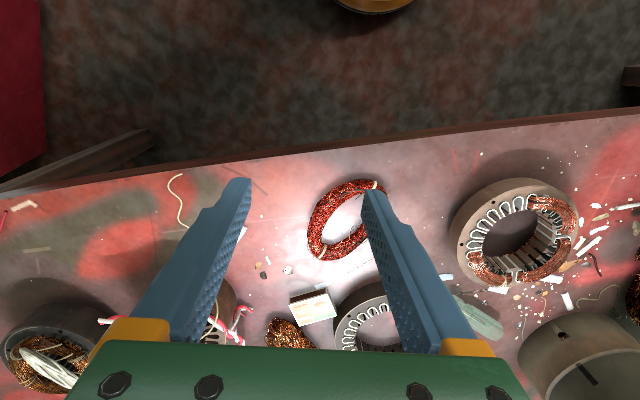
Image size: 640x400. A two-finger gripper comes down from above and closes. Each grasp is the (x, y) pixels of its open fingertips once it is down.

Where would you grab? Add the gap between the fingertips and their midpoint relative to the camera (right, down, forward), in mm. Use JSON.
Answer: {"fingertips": [[522, 215], [563, 180]], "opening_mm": 51, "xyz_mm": [235, -1, 318]}

